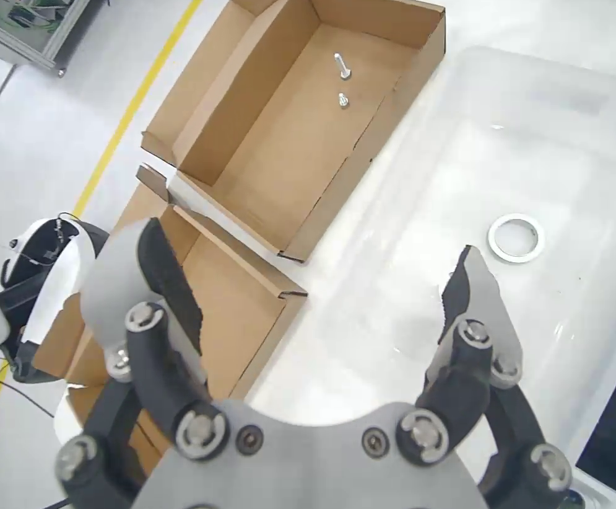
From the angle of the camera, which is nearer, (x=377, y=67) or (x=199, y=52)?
(x=377, y=67)

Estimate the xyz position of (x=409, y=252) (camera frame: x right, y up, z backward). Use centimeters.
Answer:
(11.4, 0.3, -33.0)

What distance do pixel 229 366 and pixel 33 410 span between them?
85.10 inches

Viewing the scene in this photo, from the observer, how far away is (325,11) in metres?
0.394

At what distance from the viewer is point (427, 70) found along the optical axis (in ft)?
1.064

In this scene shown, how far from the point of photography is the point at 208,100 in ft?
1.603

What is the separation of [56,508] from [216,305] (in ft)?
2.165

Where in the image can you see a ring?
[516,238]

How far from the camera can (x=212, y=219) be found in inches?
17.69

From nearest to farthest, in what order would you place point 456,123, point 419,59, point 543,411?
1. point 543,411
2. point 419,59
3. point 456,123

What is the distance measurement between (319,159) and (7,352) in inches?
68.53

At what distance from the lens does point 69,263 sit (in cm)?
121.2

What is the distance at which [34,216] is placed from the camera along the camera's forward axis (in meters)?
2.010

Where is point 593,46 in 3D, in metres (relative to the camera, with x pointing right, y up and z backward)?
(0.316, 0.227, -0.280)

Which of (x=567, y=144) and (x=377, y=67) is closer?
(x=567, y=144)

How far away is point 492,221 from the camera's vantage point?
301 mm

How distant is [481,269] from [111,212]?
2047 mm

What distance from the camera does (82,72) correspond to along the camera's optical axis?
2.097m
